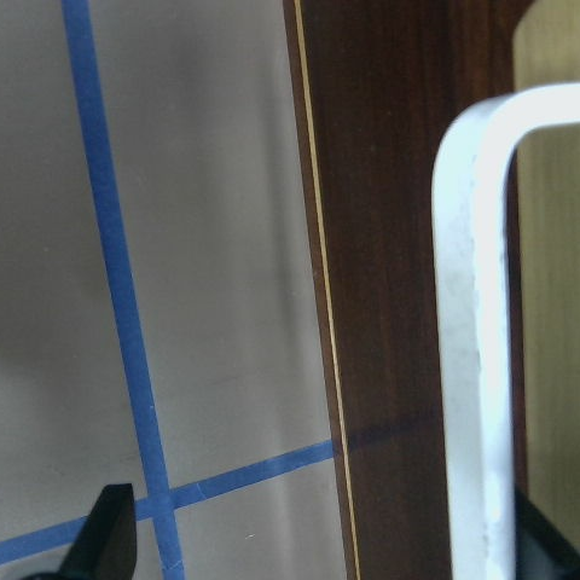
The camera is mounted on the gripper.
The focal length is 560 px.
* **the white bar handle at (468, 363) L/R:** Right.
